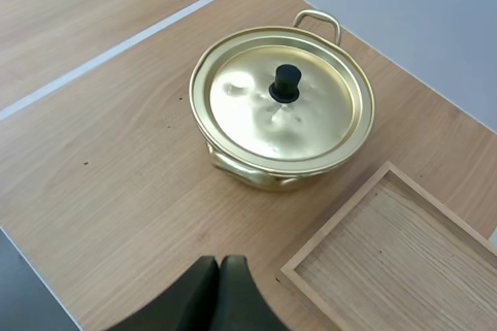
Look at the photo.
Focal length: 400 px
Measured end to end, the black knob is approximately 34 mm.
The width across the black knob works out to 22 mm.
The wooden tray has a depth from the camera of 361 mm.
